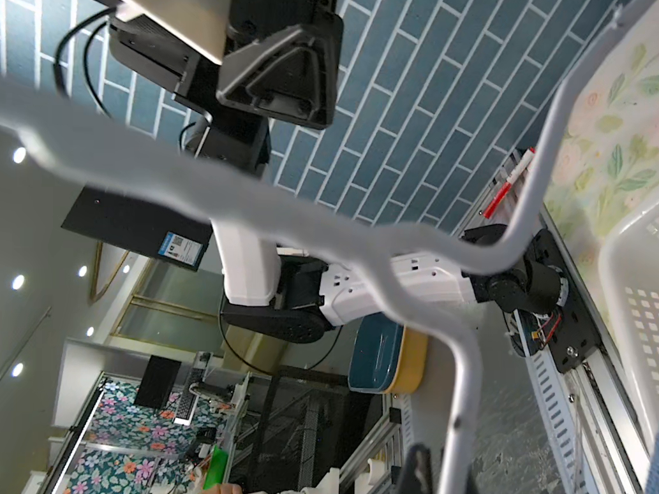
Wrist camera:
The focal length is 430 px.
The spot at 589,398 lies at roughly 45.2 centimetres from the camera.
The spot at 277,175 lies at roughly 80.8 centimetres from the camera.
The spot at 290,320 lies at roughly 53.5 centimetres from the camera.
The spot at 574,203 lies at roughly 55.5 centimetres from the camera.
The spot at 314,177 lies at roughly 80.8 centimetres from the camera.
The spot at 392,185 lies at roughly 80.8 centimetres from the camera.
